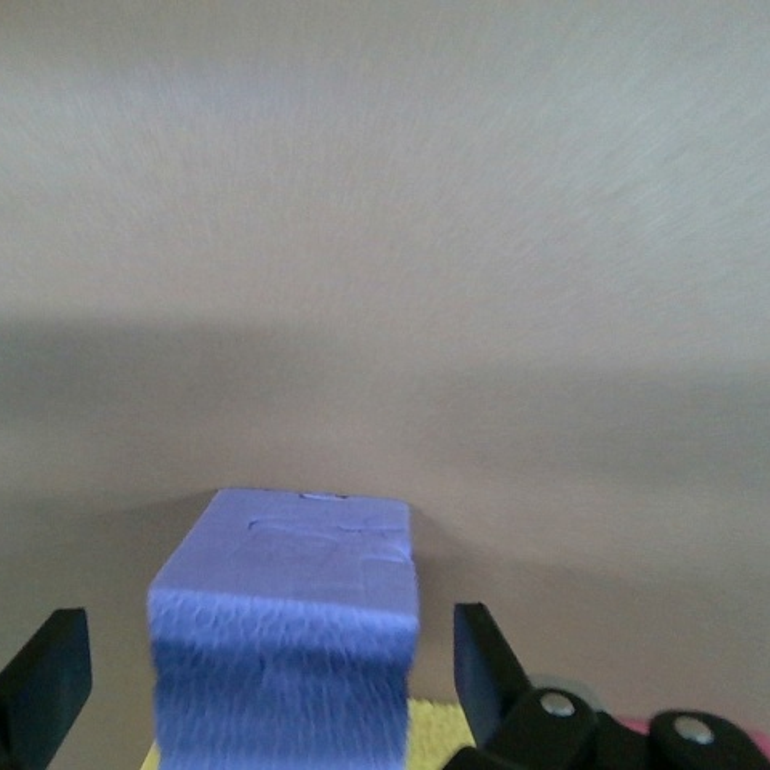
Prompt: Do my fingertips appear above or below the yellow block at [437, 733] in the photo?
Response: above

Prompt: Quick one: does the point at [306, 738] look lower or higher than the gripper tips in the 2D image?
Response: lower

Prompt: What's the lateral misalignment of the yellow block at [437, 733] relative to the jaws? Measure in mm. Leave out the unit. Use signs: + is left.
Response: -50

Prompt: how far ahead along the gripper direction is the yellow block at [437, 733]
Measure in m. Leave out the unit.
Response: 0.025

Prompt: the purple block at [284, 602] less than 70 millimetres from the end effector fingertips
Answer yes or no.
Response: yes

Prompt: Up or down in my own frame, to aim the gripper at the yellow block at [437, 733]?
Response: down

